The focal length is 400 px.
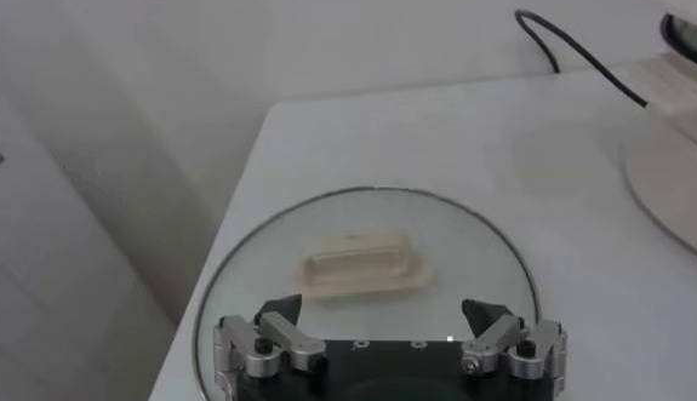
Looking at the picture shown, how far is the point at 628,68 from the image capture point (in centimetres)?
60.8

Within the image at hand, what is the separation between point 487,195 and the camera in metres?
0.419

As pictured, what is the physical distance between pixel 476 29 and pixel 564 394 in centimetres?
50.7

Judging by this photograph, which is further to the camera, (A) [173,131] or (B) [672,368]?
(A) [173,131]

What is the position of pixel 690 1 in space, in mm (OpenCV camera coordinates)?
(213, -124, 242)

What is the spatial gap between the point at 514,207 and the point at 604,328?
14.6 centimetres

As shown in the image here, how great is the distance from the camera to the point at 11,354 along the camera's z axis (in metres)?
0.486

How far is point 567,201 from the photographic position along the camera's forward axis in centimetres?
39.6

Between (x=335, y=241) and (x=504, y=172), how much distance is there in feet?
0.781

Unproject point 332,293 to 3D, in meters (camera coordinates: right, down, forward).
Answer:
(-0.012, 0.073, 0.309)

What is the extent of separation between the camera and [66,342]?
0.561 metres

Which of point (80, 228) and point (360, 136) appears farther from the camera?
point (80, 228)

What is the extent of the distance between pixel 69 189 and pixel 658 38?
2.988ft

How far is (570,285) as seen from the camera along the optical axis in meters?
0.319

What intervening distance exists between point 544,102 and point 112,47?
2.120 ft

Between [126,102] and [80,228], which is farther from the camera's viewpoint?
[126,102]

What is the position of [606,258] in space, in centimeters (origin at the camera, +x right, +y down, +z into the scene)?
(22.4, 5.0, 33.4)

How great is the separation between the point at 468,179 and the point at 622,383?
0.243m

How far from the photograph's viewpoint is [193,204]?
2.643 ft

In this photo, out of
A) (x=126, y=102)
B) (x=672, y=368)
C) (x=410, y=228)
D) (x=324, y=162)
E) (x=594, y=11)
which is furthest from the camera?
(x=126, y=102)

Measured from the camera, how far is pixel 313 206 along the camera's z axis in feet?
1.414

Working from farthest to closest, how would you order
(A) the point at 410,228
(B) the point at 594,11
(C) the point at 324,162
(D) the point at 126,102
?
(D) the point at 126,102, (B) the point at 594,11, (C) the point at 324,162, (A) the point at 410,228

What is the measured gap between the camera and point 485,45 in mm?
600
